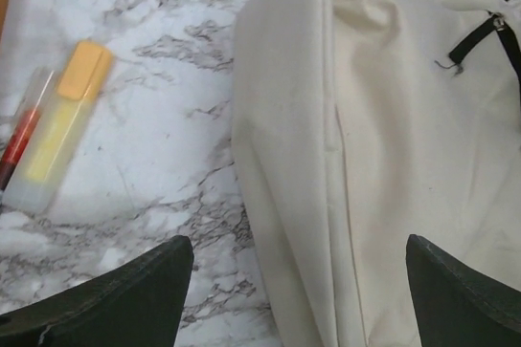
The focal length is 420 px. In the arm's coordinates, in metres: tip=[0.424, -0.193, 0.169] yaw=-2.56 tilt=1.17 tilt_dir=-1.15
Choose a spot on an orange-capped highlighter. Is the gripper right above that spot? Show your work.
Orange-capped highlighter: at (35, 180)
Where the gripper would land: (232, 274)
Error right in the image ≈ -0.123 m
Error up in the image ≈ 0.052 m
Image right, in the arm's axes = (cos(yaw), sin(yaw)) = (cos(-2.56), sin(-2.56)) = (-0.836, -0.549)
Image up, in the arm's axes = (-sin(yaw), cos(yaw)) = (0.549, -0.836)
Move = error right * image right + error up * image up = -0.123 * (-0.836, -0.549) + 0.052 * (0.549, -0.836) = (0.131, 0.024) m
New position = tip + move = (0.424, -0.193) + (0.131, 0.024) = (0.555, -0.169) m
Length of the move = sqrt(0.131^2 + 0.024^2) = 0.133 m
Lined up (within 0.02 m)? 0.133 >= 0.02, so no
